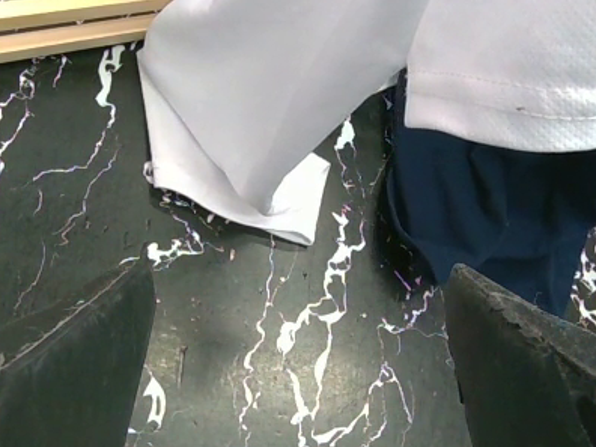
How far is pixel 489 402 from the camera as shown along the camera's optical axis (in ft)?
0.366

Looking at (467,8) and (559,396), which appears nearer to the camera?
(559,396)

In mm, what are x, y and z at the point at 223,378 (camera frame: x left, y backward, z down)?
(45, -357, 93)

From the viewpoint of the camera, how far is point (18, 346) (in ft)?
0.298

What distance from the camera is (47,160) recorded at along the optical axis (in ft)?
1.208

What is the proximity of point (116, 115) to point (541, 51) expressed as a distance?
318 millimetres

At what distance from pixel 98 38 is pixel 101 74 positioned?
24 mm

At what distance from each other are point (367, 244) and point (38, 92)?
0.802 ft

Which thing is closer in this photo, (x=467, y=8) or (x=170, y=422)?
(x=467, y=8)

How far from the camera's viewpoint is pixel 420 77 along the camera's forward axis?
15.8cm

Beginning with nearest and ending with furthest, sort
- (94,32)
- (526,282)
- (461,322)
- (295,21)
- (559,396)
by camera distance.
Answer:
(559,396) < (461,322) < (295,21) < (94,32) < (526,282)

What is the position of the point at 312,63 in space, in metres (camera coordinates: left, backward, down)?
(-0.007, -0.280, -0.077)

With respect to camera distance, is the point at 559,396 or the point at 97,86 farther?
the point at 97,86

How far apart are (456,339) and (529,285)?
330mm

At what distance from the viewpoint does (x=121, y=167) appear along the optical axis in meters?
0.382

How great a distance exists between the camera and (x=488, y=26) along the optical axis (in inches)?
5.62

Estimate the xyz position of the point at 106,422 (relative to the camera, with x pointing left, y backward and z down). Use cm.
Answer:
(3.7, -11.6, 3.8)

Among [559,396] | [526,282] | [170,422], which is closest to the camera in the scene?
[559,396]

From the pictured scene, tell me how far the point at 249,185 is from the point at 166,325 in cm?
9.8

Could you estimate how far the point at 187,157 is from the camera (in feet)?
1.266

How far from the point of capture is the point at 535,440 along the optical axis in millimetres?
90

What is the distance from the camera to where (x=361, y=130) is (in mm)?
456

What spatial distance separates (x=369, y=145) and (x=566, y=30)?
0.325 meters
